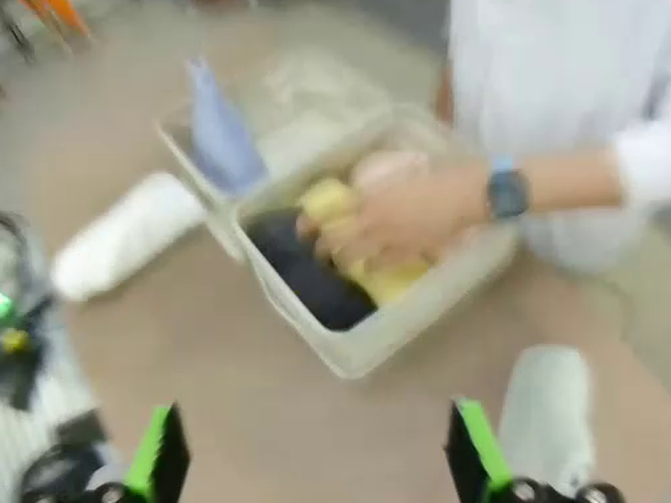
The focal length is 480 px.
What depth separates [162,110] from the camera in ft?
2.89

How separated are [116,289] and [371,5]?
254.2cm

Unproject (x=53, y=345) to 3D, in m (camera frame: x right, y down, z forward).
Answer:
(-0.529, 0.174, 0.790)

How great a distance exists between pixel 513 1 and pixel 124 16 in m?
3.48

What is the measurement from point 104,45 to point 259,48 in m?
2.57

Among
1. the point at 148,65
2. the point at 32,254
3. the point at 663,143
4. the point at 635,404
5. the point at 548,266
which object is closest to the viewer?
the point at 663,143

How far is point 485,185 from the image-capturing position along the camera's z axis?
0.40 metres

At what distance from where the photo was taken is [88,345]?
2.030ft

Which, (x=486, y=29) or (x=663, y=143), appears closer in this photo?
(x=663, y=143)

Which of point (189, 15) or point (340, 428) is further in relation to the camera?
point (189, 15)

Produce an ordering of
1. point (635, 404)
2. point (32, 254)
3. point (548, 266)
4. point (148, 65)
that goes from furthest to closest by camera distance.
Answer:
1. point (148, 65)
2. point (32, 254)
3. point (548, 266)
4. point (635, 404)

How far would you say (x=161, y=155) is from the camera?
0.81 meters

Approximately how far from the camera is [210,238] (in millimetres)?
691

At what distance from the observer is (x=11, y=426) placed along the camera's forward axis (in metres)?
0.71

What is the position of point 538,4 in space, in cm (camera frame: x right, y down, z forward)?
(22.8, -27.7, 45.9)

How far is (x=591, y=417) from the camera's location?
494mm

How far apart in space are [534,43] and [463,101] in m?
0.17

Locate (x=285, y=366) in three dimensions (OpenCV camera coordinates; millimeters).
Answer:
(-61, 140, 574)

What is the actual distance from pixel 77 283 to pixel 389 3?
103.25 inches

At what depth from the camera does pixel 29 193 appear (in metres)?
0.81

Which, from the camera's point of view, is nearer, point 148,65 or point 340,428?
point 340,428

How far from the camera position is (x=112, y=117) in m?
0.90

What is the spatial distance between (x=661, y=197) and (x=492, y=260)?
0.23m
